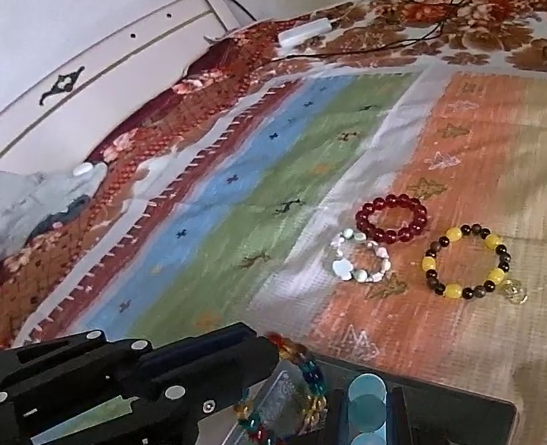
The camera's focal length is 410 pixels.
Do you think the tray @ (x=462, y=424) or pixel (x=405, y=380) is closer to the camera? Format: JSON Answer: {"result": "tray @ (x=462, y=424)"}
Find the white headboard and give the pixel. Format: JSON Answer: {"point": [74, 88]}
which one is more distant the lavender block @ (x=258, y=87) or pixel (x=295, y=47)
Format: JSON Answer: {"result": null}
